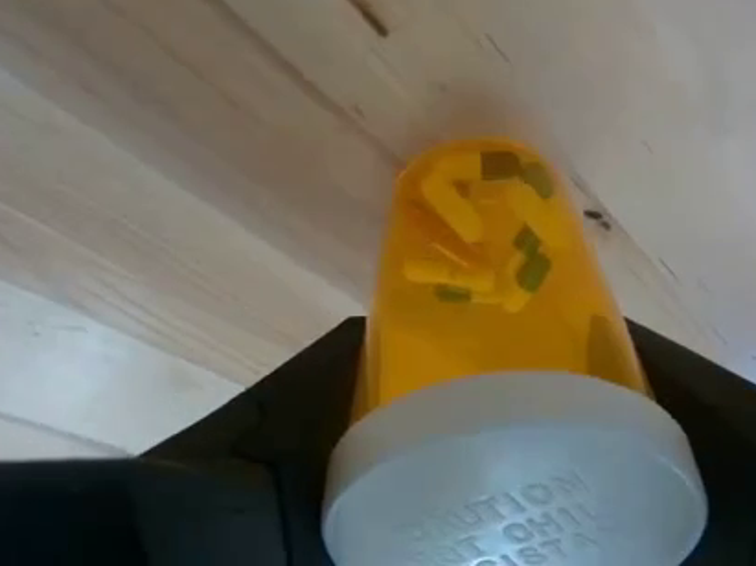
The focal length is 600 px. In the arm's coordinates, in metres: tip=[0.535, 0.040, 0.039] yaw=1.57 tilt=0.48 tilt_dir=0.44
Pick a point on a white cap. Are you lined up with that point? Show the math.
White cap: at (510, 465)
Spot straight below the gripper: (435, 212)
Offset right in the image ≈ -0.009 m, after correcting for the viewing angle (in raw pixels, the point is right of the landing spot)
Offset up in the image ≈ 0.030 m, after correcting for the viewing angle (in raw pixels, the point is below the landing spot)
Image right, in the arm's axes = (cos(yaw), sin(yaw)) = (cos(1.57), sin(1.57)) = (0.001, 1.000)
Image up, in the arm's axes = (-sin(yaw), cos(yaw)) = (-1.000, 0.001)
Move = offset right × image right + offset up × image up = -0.009 × (0.001, 1.000) + 0.030 × (-1.000, 0.001) = (-0.030, -0.009) m
Target = tip + move = (0.535, 0.040) + (-0.030, -0.009) = (0.505, 0.031) m
Length of the move = √((-0.030)² + (-0.009)²) = 0.031 m
Lined up (within 0.02 m)? 0.031 ≥ 0.02, so no
